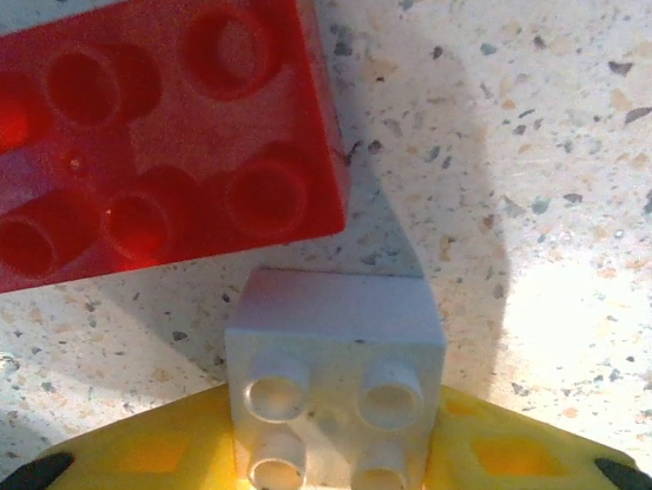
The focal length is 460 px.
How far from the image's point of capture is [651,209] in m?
0.073

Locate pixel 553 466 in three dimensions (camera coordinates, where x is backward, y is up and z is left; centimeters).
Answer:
(-6.4, -3.1, -3.2)

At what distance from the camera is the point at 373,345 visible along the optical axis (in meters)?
0.068

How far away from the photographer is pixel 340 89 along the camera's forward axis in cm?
6.9

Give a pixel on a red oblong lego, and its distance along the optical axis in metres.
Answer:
(136,211), 0.056 metres

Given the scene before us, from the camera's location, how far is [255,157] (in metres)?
0.053

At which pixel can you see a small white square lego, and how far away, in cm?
(336, 365), 7.0 cm

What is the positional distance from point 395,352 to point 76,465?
46 millimetres

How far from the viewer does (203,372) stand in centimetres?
9.4

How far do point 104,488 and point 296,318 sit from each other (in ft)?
0.109

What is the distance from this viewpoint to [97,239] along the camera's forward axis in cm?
6.1

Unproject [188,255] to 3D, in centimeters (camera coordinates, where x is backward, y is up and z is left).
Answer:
(-6.0, -0.1, 1.8)

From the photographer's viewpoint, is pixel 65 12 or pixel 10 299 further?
pixel 10 299

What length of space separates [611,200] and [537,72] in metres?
0.024

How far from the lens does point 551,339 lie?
8.4 centimetres

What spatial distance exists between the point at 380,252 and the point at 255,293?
2.2 centimetres

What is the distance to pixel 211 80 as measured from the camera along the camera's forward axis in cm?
5.0

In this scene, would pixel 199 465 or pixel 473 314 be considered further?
pixel 473 314
